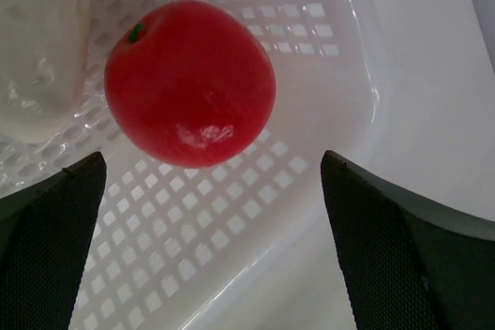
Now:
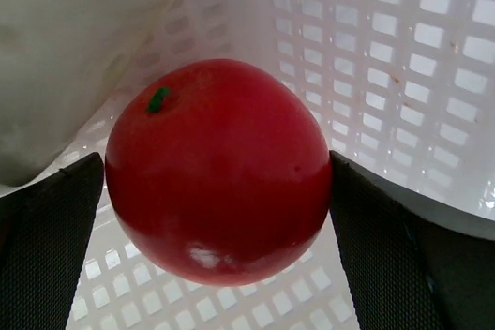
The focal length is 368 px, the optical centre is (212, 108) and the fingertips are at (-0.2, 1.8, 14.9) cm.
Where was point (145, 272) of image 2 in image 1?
[153, 177]
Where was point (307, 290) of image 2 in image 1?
[268, 161]
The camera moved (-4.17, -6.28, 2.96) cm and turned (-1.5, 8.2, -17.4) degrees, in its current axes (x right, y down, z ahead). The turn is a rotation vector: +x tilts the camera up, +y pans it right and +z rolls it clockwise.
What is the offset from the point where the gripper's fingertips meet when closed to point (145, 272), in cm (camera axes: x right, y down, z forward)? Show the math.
Match in image 1: (153, 177)
Lens distortion: small
Corrected for the turn = (153, 177) rotated by (1.5, -8.2, 17.4) degrees = (81, 140)
Parallax in y = 140 - 272 = -132 px
Pixels from centre = 140 - 108 = 32 px
Depth = (focal length × move down - pixels from centre × move ahead) / parallax = (368 × (-6.28) - 32 × 2.96) / (-132) = (-2311.04 - 94.72) / (-132) = -2405.76 / (-132) = 18.2 cm
Right of the camera = (x - centre x) × depth / focal length = (145 - 212) × 18.2 / 368 = -3.3 cm
Down from the camera = (y - centre y) × depth / focal length = (272 - 108) × 18.2 / 368 = 8.1 cm
From the fingertips = (right, down, depth) - fingertips = (-3.3, 8.1, 18.2) - (-0.2, 1.8, 14.9) = (-3.1, 6.3, 3.3) cm
Would the fingertips close on that exact spot? no
